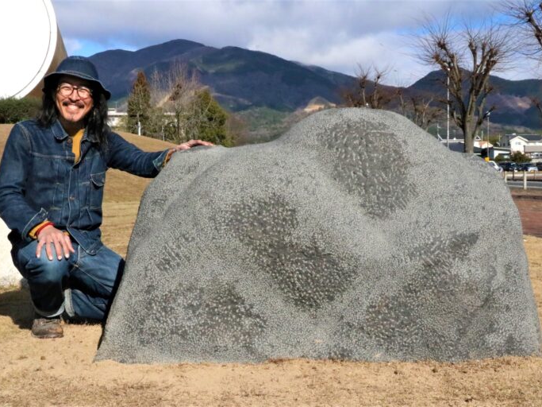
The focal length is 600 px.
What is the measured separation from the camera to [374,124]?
3709mm

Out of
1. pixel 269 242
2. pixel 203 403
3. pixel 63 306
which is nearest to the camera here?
pixel 203 403

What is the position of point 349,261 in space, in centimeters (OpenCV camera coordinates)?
(44, 32, 335)

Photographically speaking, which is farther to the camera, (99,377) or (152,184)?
(152,184)

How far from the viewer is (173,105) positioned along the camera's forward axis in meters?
40.5

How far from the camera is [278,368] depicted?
3257mm

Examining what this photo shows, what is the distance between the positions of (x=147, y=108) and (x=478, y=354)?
39.8m

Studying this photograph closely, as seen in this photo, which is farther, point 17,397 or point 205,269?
point 205,269

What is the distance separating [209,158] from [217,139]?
1549 inches

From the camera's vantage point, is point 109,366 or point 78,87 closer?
point 109,366

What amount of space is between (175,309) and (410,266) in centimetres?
134

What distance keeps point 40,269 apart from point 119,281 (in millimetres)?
551

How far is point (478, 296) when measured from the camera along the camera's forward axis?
11.0 feet

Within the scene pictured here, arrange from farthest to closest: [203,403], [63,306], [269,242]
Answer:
[63,306], [269,242], [203,403]

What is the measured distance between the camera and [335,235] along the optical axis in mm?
3364

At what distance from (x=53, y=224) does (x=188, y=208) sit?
1.01m

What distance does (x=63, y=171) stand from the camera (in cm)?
397

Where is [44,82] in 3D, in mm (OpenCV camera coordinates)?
(-1486, -795, 3911)

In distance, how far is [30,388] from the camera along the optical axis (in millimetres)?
3006

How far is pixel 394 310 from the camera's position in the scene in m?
3.35

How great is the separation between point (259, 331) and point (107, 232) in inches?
281

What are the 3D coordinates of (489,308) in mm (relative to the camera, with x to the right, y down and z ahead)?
(1236, 591, 3401)

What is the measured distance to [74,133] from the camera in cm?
410
